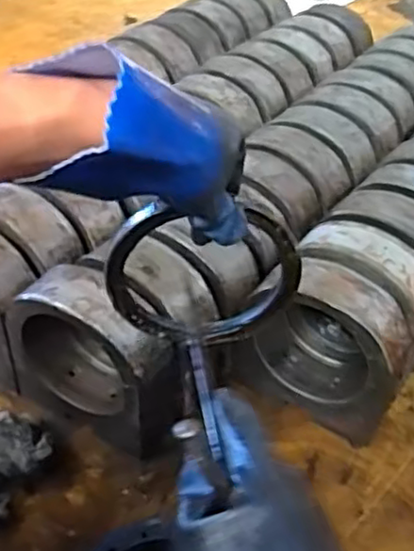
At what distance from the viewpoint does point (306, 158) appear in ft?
3.841

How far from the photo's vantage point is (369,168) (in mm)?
1250

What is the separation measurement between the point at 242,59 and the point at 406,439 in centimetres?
86.5

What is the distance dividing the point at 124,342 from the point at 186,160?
1.582ft

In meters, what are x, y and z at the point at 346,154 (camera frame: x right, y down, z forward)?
(0.252, -0.218, 1.215)

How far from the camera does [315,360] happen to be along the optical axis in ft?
3.369

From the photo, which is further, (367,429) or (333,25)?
(333,25)

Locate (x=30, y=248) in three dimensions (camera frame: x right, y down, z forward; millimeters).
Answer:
(-259, -40, 974)

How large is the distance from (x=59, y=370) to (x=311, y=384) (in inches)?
14.92

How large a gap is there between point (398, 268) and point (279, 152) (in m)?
0.356

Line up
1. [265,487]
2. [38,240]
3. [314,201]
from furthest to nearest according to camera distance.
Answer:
[314,201], [38,240], [265,487]

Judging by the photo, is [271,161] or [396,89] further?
[396,89]

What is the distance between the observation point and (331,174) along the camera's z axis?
45.67 inches

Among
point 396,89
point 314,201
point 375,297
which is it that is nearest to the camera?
point 375,297

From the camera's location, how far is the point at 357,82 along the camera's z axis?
1393 mm

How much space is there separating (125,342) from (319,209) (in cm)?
47.6

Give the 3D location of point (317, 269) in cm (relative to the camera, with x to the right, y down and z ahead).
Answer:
(15.2, -0.8, 92.7)

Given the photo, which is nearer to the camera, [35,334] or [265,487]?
[265,487]

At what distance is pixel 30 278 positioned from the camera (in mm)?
969

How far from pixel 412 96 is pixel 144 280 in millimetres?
815

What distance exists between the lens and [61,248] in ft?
3.301

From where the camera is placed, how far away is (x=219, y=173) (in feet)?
1.410

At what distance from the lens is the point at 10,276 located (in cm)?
95.2
